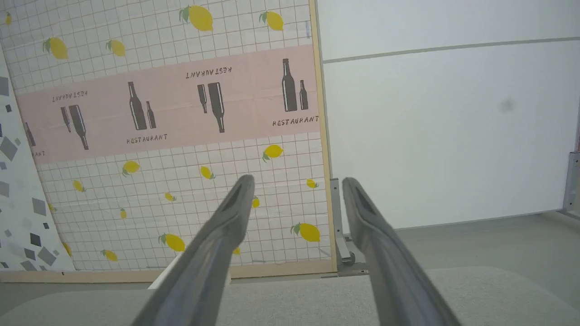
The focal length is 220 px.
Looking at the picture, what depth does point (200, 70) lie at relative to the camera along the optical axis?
75.9 centimetres

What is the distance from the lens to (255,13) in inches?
28.05

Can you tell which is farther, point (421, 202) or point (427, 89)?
point (421, 202)

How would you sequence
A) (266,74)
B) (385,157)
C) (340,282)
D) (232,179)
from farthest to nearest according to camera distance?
1. (385,157)
2. (232,179)
3. (266,74)
4. (340,282)

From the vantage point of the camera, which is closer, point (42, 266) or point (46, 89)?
point (46, 89)

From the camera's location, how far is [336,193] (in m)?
0.958

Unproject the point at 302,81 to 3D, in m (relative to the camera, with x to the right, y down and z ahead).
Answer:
(0.041, -0.272, 0.747)

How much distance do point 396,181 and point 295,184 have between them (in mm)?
474

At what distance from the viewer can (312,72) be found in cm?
73.9

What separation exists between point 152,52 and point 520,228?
1.706 m

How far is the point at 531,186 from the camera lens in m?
0.942

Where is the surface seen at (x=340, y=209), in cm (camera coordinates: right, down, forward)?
(22.2, 20.8, 98.0)

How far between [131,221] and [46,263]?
55.1 centimetres

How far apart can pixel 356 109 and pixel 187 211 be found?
79.7cm

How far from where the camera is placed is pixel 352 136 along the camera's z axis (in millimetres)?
946

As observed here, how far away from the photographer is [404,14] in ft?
2.758

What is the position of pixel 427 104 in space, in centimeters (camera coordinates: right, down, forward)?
(56.4, -23.7, 90.3)

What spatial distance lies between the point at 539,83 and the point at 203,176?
140.0 centimetres

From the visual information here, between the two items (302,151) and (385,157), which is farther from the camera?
(385,157)

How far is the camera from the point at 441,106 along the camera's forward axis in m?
0.901

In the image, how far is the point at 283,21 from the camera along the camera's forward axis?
713mm

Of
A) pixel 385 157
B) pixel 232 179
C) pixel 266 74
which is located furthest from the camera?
pixel 385 157

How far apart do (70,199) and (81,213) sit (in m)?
0.074
